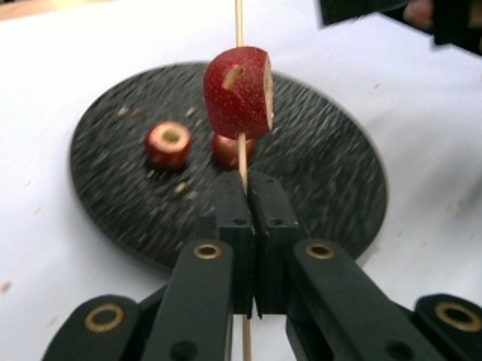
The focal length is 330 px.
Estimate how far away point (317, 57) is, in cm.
36.6
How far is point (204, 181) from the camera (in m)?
0.214
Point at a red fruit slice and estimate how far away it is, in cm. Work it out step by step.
Position in the image: (238, 78)
Opposite edges: (237, 47), (237, 133)
Apparent size = 133 - 47 = 86 px
Actual size: about 2.4 cm
Distance from the camera = focal length * actual size / apparent size = 330 * 2.4 / 86 = 9.2 cm
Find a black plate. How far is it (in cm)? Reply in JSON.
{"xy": [145, 203], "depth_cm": 19.1}
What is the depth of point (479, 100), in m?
0.341
